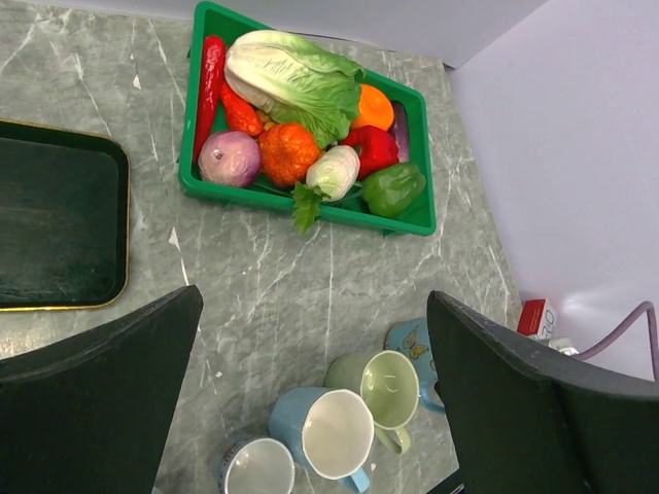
how far is the mug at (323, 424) from the camera along each axis (x right, y down, z forward)? give three numbers in cm. -> [-0.5, 19.2, 44.0]
where's the blue handle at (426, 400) relative to the fingertips? xyz in cm, axes x right, y down, z forward -> [13.7, 18.3, 38.3]
